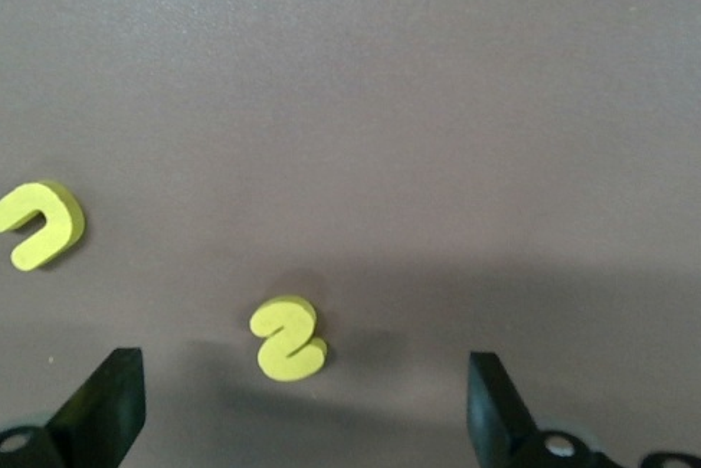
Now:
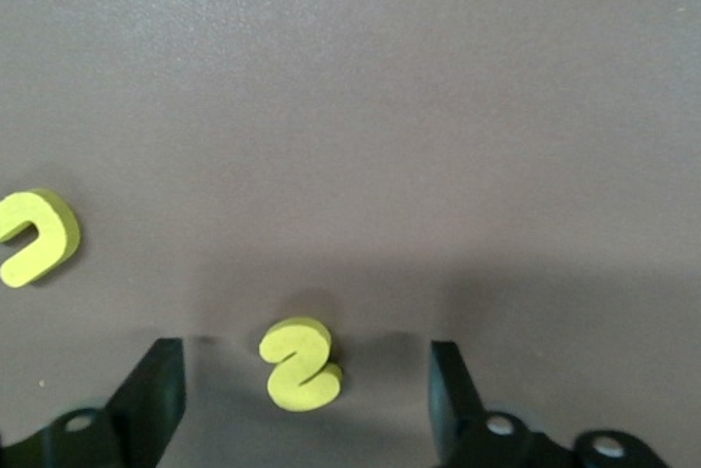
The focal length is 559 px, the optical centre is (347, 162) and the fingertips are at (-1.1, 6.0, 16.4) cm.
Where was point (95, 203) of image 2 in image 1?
[98, 193]
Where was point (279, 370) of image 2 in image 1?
[269, 344]
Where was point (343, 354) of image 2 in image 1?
[327, 330]
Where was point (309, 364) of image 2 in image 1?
[296, 337]
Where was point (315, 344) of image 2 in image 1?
[301, 320]
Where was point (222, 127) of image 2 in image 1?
[214, 122]
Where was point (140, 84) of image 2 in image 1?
[137, 83]
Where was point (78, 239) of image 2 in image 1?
[83, 226]
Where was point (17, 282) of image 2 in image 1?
[27, 266]
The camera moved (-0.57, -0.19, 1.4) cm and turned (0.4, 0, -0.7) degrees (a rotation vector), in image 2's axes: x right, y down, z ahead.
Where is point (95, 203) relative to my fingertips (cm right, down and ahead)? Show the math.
Match in image 1: (98, 193)
Lens distortion: small
With the camera's turn undone = (98, 193) rotated by (-0.4, 0, 0.7) degrees = (98, 194)
Disparity in y = 194 - 203 = -9 px, too small to triangulate
Depth ≈ 16.2 cm
Right of the camera = (x - centre x) × depth / focal length = (95 - 347) × 16.2 / 559 = -7.3 cm
Down from the camera = (y - centre y) × depth / focal length = (203 - 162) × 16.2 / 559 = 1.2 cm
From the fingertips = (right, down, depth) - fingertips = (-7.3, 1.2, 16.2) - (-1.1, 6.0, 16.4) = (-6.2, -4.8, -0.2) cm
Between the fingers? no
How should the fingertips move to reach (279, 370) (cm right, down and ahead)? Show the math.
Match in image 1: (269, 344)
Lens distortion: small
With the camera's turn undone = (269, 344) rotated by (-0.4, 0, 0.7) degrees = (267, 347)
Disparity in y = 347 - 370 = -23 px
Pixels from centre = 347 - 162 = 185 px
Depth = (focal length × move down - pixels from centre × move ahead) / disparity = (559 × (-0.19) - 185 × 1.4) / (-23) = (-106.21 - 259) / (-23) = -365.21 / (-23) = 15.9 cm
Right of the camera = (x - centre x) × depth / focal length = (279 - 347) × 15.9 / 559 = -1.9 cm
Down from the camera = (y - centre y) × depth / focal length = (370 - 162) × 15.9 / 559 = 5.9 cm
From the fingertips = (right, down, depth) - fingertips = (-1.9, 5.9, 15.9) - (-1.1, 6.0, 16.4) = (-0.8, -0.1, -0.5) cm
Between the fingers? yes
